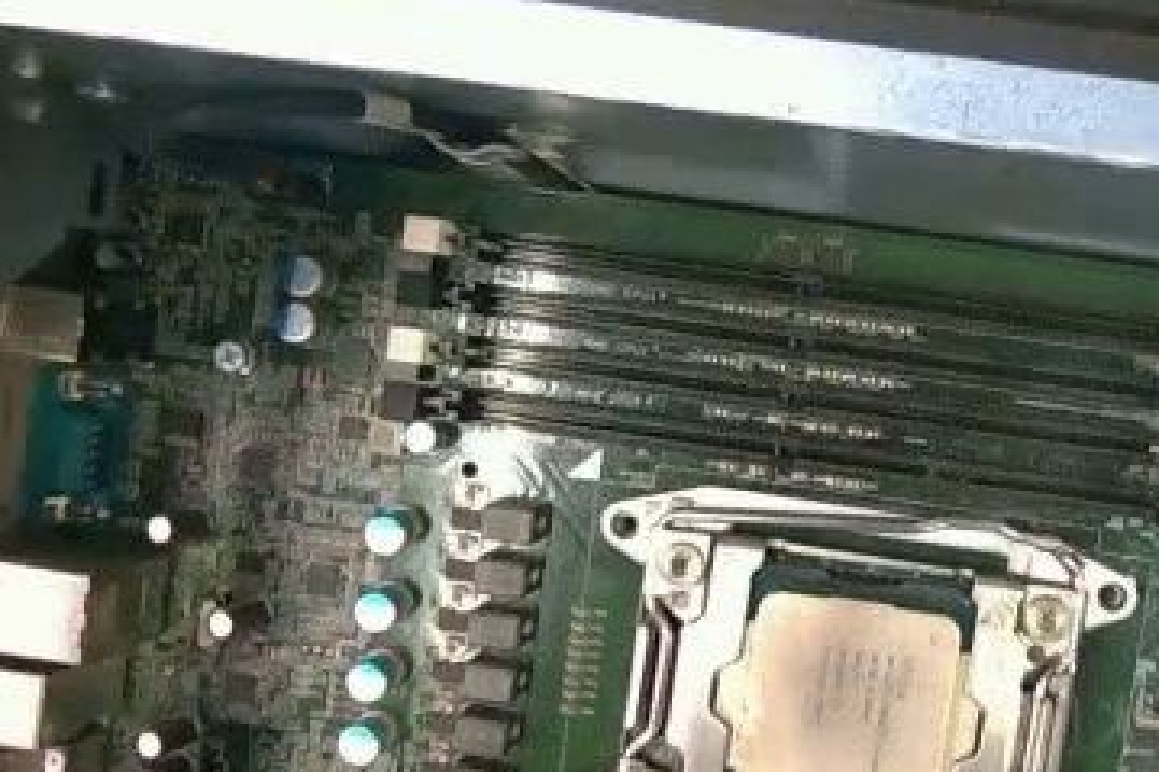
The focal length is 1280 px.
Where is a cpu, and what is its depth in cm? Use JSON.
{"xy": [847, 705], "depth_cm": 24.3}
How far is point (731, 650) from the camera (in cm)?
24.5
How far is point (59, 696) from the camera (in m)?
0.236
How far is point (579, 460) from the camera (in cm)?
25.2
